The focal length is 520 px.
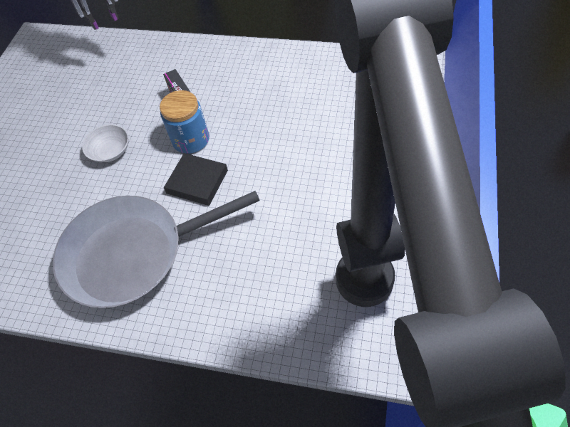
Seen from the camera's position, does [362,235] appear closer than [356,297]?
Yes

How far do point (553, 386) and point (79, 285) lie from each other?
2.825 ft

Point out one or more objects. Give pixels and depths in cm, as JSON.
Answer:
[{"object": "bowl", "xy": [105, 143], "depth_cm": 117.2}, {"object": "jar", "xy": [184, 122], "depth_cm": 105.7}, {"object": "box", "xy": [196, 178], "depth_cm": 107.3}, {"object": "pan", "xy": [124, 248], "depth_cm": 102.1}]

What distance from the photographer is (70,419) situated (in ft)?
5.838

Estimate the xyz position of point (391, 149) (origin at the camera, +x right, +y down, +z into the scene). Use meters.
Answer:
(0.087, -0.052, 0.420)

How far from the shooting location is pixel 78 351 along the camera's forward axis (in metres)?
1.908

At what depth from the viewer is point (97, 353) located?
6.226ft

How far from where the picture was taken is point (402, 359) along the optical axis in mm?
387

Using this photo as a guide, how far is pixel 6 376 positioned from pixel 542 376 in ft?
6.586

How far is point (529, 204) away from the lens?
6.857ft

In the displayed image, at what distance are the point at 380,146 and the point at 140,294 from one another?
58.1cm

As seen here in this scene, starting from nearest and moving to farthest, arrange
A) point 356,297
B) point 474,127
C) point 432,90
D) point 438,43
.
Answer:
point 432,90 → point 438,43 → point 474,127 → point 356,297

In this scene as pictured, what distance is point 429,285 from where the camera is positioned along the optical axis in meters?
0.368

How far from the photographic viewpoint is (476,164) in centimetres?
68.7

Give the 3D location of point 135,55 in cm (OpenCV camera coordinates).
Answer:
(-38.7, -40.9, 133.1)

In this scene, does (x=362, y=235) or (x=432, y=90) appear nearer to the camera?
(x=432, y=90)

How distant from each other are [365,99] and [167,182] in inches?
24.72

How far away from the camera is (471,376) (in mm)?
326
